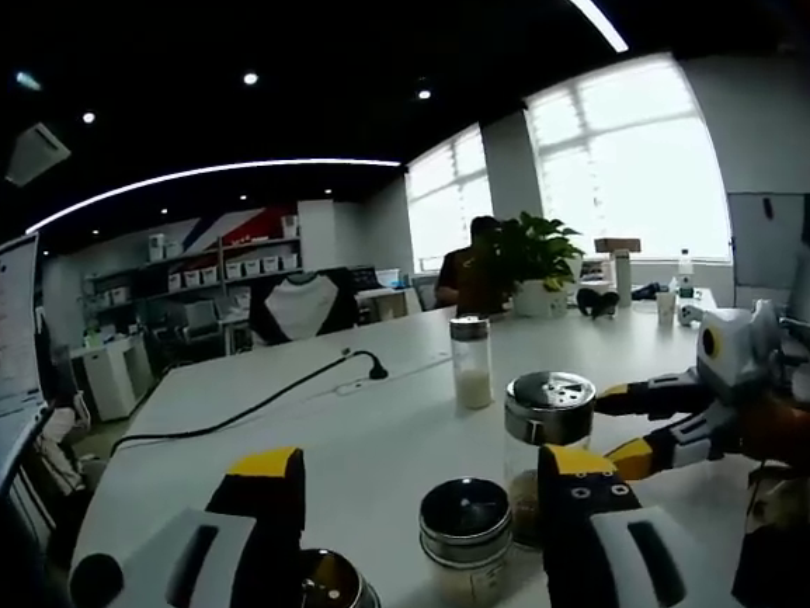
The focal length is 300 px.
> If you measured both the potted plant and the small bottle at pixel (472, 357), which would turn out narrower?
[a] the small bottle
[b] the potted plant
[a]
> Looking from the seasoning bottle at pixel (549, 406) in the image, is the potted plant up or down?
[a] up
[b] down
[a]
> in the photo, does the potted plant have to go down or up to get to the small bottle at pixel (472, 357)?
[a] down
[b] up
[a]
